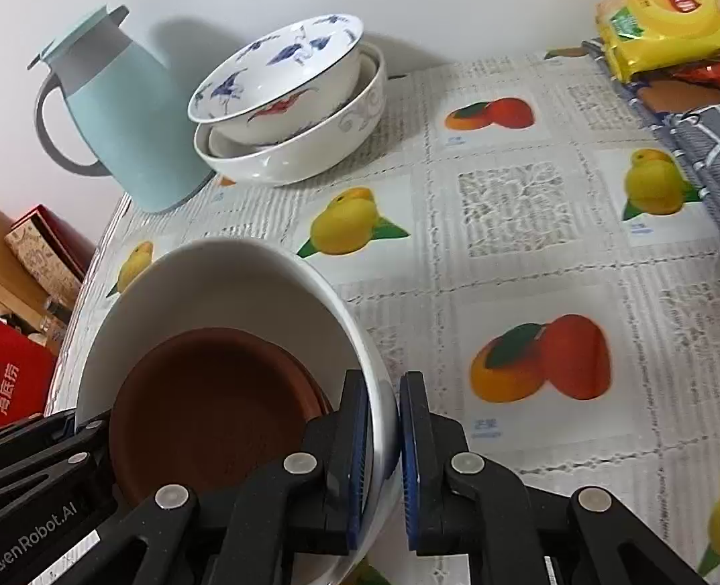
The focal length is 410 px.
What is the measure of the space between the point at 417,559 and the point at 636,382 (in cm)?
15.5

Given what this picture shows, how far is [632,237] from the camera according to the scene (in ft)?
0.769

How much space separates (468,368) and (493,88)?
289 millimetres

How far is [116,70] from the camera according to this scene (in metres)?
0.310

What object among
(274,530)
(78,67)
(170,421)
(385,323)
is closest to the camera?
(274,530)

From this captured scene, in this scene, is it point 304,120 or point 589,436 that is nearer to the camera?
point 589,436

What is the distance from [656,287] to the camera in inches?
8.34

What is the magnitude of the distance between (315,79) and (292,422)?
25.6 cm

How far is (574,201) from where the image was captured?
264mm

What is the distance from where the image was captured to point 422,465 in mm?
80

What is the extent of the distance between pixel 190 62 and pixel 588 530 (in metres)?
0.548

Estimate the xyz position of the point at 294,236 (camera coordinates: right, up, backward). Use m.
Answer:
(-0.053, 0.045, -0.330)

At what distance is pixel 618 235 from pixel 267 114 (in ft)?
0.894

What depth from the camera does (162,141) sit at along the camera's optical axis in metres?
0.378

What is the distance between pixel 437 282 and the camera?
0.268m

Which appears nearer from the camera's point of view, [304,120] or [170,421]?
[170,421]

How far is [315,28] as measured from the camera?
36.7 centimetres

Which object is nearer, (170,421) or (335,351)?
(170,421)

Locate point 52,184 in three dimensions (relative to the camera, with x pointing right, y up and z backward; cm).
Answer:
(-56.0, 18.7, -57.6)

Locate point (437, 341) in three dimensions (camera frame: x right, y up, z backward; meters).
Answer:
(0.047, -0.030, -0.247)

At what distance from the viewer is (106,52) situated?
29.7cm

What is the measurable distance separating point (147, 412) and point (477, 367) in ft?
0.583

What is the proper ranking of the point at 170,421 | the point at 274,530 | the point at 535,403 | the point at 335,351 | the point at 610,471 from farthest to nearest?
the point at 535,403 > the point at 610,471 > the point at 335,351 > the point at 170,421 > the point at 274,530
